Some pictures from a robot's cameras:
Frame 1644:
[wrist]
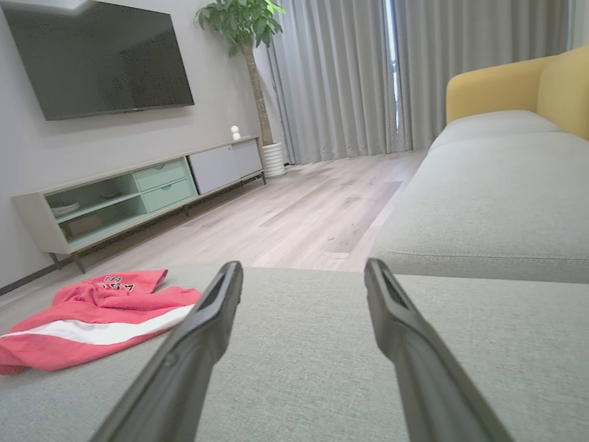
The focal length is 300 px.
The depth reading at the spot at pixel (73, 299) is 41 cm.
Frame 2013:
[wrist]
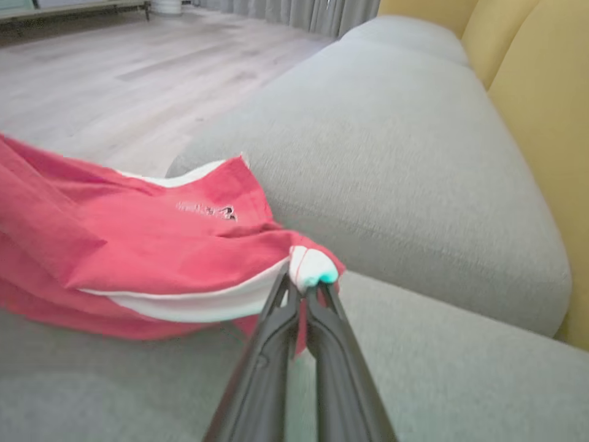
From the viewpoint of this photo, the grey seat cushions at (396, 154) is 43 cm away.
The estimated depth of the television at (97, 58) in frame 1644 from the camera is 206 cm.
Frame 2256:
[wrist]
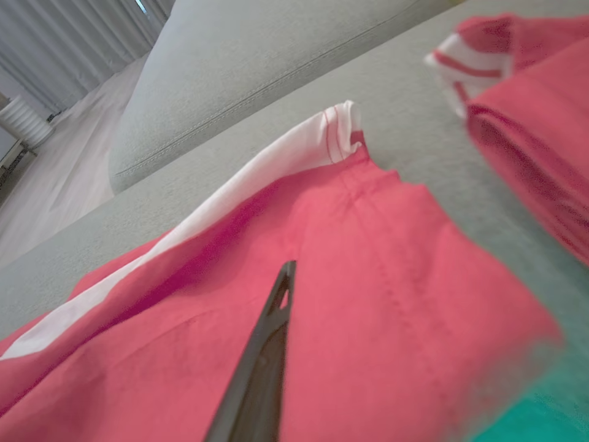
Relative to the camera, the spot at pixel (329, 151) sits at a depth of 13 cm.
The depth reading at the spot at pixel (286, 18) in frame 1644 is 357 cm.
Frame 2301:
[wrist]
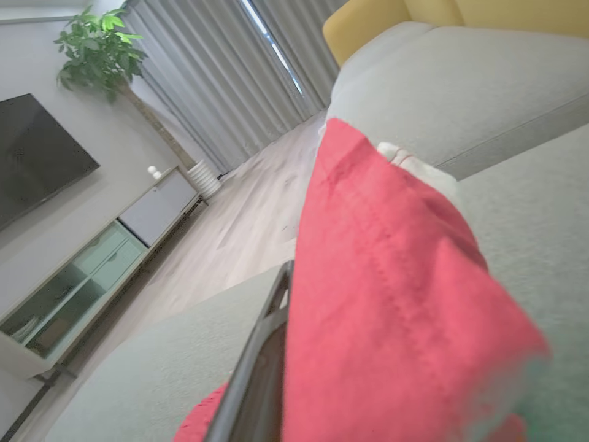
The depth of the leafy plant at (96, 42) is 267 cm.
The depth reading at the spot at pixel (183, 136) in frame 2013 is 114 cm.
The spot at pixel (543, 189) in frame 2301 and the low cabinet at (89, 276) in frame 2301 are 228 cm apart.
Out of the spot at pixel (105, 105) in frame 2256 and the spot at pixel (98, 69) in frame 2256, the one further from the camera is the spot at pixel (98, 69) in frame 2256.
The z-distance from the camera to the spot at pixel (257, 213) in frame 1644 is 222 cm.
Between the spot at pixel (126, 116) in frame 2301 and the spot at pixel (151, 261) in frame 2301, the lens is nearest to the spot at pixel (151, 261) in frame 2301.
